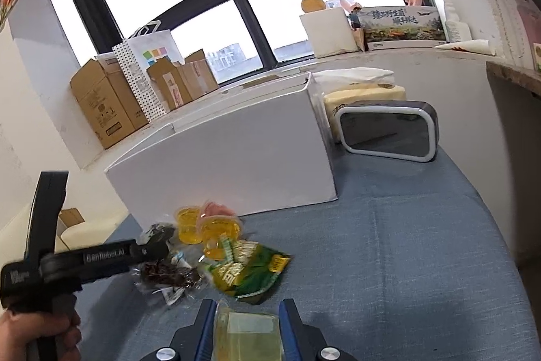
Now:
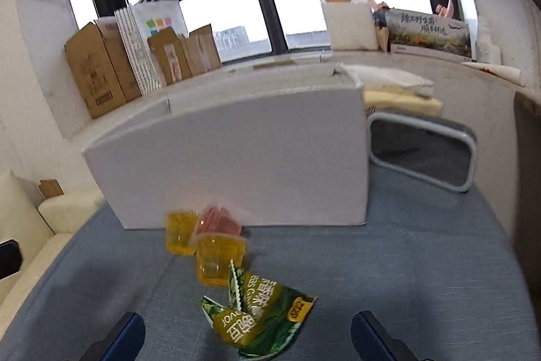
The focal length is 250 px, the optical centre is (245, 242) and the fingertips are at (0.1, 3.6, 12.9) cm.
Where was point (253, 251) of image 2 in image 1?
[248, 231]
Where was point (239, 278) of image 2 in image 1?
[231, 243]
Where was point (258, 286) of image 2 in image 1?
[244, 245]
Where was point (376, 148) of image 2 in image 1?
[350, 139]
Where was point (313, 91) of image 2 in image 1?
[277, 99]
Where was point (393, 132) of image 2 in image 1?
[363, 123]
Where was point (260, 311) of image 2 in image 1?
[245, 259]
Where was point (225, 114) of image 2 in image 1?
[213, 126]
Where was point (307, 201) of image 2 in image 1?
[285, 186]
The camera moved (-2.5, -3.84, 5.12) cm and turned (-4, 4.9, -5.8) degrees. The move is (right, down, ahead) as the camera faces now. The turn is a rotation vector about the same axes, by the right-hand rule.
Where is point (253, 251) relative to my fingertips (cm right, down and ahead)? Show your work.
Same point in image 1: (248, 231)
Lens distortion: small
Without the rotation = (248, 231) rotated by (4, -4.9, 5.8) degrees = (229, 213)
Shift in y = 213 - 251 = -38 px
Pixels from centre = 213 - 242 = -29 px
Depth = (focal length × move down - pixels from centre × move ahead) / shift = (250 × (-3.84) - (-29) × 5.12) / (-38) = (-960 - (-148.48)) / (-38) = -811.52 / (-38) = 21.4 cm
Right of the camera = (x - centre x) × depth / focal length = (253 - 245) × 21.4 / 250 = 0.7 cm
Down from the camera = (y - centre y) × depth / focal length = (251 - 242) × 21.4 / 250 = 0.8 cm
Offset = (right, down, depth) - fingertips = (0.7, 0.8, 21.4) - (0.1, 3.6, 12.9) = (0.6, -2.8, 8.5) cm
Would the fingertips close on that exact spot? no
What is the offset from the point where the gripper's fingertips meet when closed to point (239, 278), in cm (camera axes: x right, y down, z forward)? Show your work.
Same point in image 1: (231, 243)
Lens distortion: small
Without the rotation = (231, 243) rotated by (4, -4.9, 5.8) degrees = (210, 223)
Shift in y = 223 - 278 = -55 px
Pixels from centre = 223 - 242 = -19 px
Depth = (focal length × move down - pixels from centre × move ahead) / shift = (250 × (-3.84) - (-19) × 5.12) / (-55) = (-960 - (-97.28)) / (-55) = -862.72 / (-55) = 15.7 cm
Right of the camera = (x - centre x) × depth / focal length = (239 - 245) × 15.7 / 250 = -0.4 cm
Down from the camera = (y - centre y) × depth / focal length = (278 - 242) × 15.7 / 250 = 2.3 cm
Offset = (right, down, depth) - fingertips = (-0.4, 2.3, 15.7) - (0.1, 3.6, 12.9) = (-0.5, -1.3, 2.8) cm
Would the fingertips close on that exact spot? no
